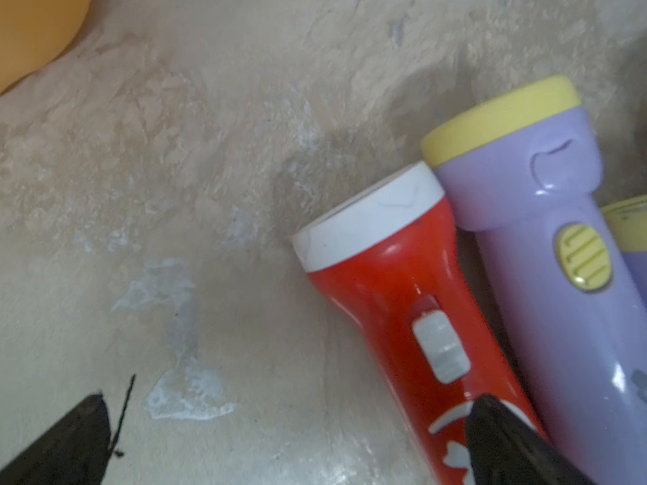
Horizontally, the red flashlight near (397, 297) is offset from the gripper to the right.
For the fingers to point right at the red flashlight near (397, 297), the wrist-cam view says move up.
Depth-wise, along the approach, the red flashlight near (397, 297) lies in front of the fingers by two centimetres.
